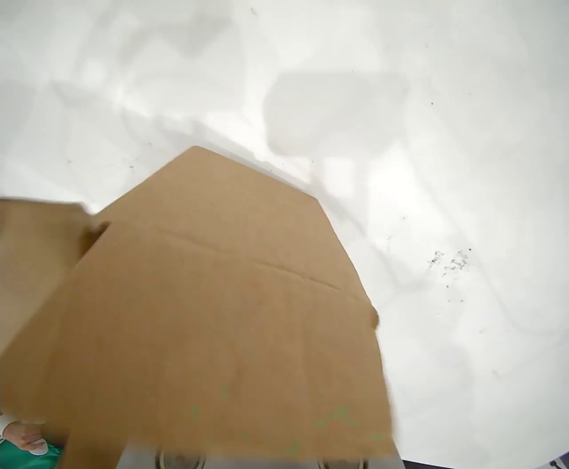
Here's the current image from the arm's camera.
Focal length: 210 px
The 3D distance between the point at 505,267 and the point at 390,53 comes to 15.5 centimeters.
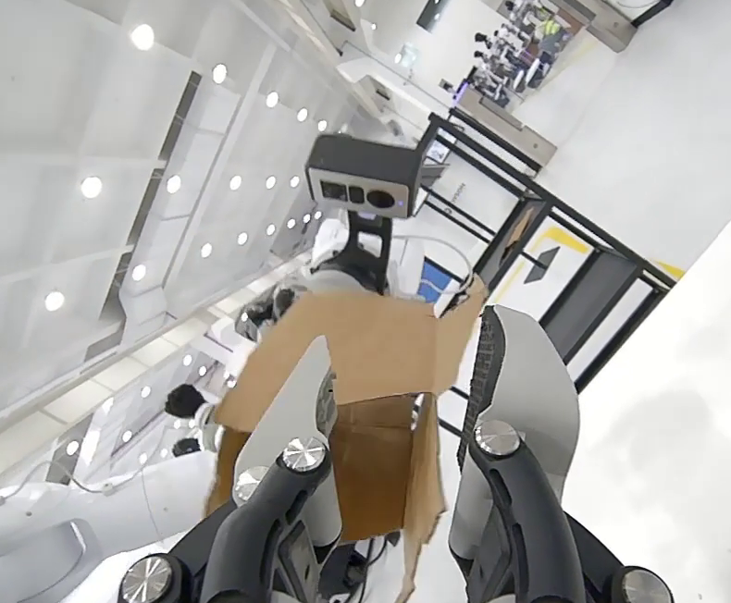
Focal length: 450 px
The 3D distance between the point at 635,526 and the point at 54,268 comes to 519.8 centimeters.
